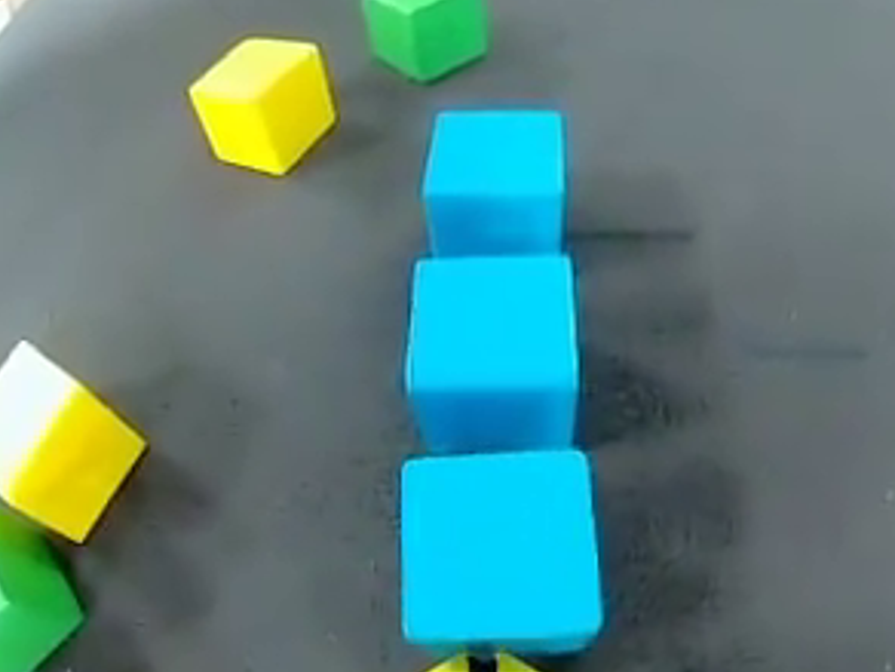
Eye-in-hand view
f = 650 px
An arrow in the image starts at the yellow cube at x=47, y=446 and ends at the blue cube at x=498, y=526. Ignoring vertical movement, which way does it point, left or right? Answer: right
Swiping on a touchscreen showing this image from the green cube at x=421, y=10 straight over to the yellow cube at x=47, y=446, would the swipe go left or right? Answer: left
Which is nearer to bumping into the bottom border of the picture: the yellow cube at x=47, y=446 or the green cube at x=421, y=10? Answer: the yellow cube
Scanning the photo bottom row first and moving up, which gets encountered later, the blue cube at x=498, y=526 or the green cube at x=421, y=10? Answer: the green cube
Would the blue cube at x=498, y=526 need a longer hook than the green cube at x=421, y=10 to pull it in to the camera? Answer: no
